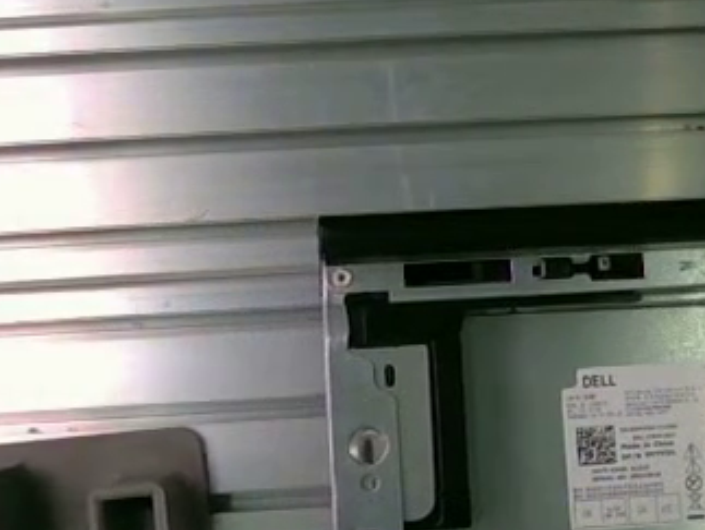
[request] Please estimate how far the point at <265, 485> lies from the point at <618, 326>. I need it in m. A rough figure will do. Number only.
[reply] 0.20
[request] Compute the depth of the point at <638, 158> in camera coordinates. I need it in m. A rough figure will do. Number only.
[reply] 0.40
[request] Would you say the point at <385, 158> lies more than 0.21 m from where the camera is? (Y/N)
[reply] Y.
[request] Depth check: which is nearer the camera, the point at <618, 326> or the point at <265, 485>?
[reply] point at <618, 326>
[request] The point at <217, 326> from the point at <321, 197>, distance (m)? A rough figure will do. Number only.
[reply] 0.07
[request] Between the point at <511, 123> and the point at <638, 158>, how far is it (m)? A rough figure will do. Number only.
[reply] 0.06
